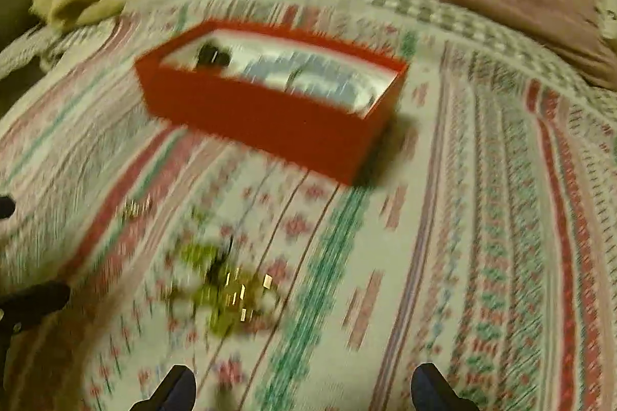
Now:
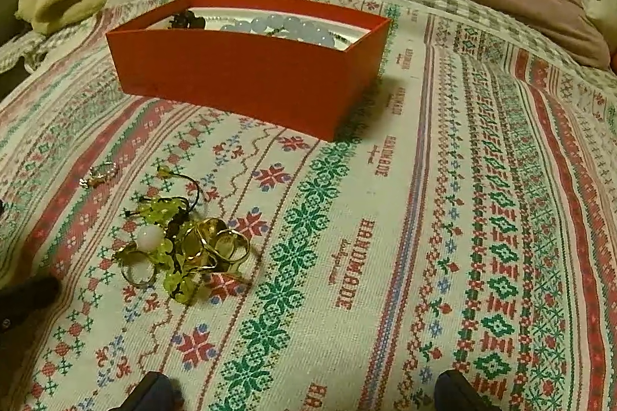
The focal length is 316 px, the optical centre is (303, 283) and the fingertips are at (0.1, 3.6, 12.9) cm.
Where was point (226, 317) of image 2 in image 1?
[257, 351]
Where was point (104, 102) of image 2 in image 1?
[131, 127]
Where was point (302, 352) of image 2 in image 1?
[319, 383]
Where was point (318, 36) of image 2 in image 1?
[338, 83]
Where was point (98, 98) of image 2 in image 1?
[126, 122]
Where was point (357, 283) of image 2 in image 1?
[366, 327]
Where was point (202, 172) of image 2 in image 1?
[233, 217]
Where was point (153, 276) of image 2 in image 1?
[193, 313]
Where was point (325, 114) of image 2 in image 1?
[344, 164]
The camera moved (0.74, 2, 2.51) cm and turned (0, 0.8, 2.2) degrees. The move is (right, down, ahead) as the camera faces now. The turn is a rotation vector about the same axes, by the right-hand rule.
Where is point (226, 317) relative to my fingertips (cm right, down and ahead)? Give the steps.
In image 1: (257, 351)
Lens distortion: small
Without the rotation = (257, 351) rotated by (0, -0.8, -2.2) degrees = (255, 353)
Parallax in y = 353 - 317 = 36 px
Pixels from centre = 353 - 283 = 70 px
Depth = (focal length * move down - pixels from centre * move ahead) / parallax = (316 * 2 - 70 * 2.51) / 36 = (632 - 175.7) / 36 = 456.3 / 36 = 12.7 cm
Right of the camera = (x - centre x) * depth / focal length = (226 - 303) * 12.7 / 316 = -3.1 cm
Down from the camera = (y - centre y) * depth / focal length = (317 - 283) * 12.7 / 316 = 1.4 cm
From the fingertips = (right, down, depth) - fingertips = (-3.1, 1.4, 12.7) - (0.1, 3.6, 12.9) = (-3.2, -2.2, -0.2) cm
If I closed now, would that point be between the fingertips? no
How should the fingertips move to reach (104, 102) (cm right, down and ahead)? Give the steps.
In image 1: (131, 127)
Lens distortion: too large to triangulate
Estimated depth ≈ 17.8 cm
Right of the camera ≈ -15.5 cm
Down from the camera ≈ -14.1 cm
From the fingertips = (right, down, depth) - fingertips = (-15.5, -14.1, 17.8) - (0.1, 3.6, 12.9) = (-15.6, -17.7, 4.9) cm
If I closed now, would that point be between the fingertips? no
